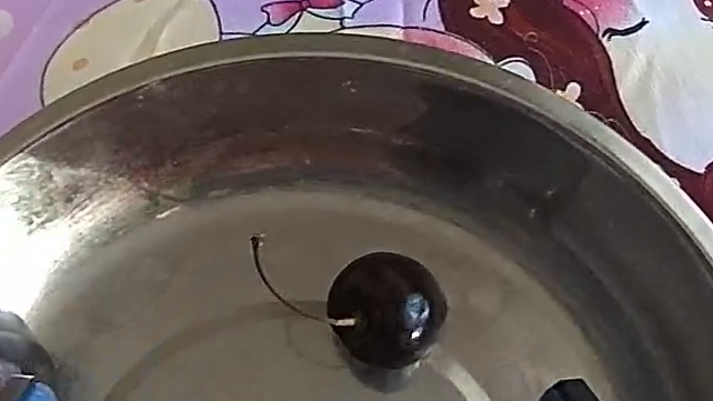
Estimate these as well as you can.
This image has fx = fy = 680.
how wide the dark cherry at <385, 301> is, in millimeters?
Maybe 27 mm.
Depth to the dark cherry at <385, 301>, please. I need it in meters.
Estimated at 0.151 m.
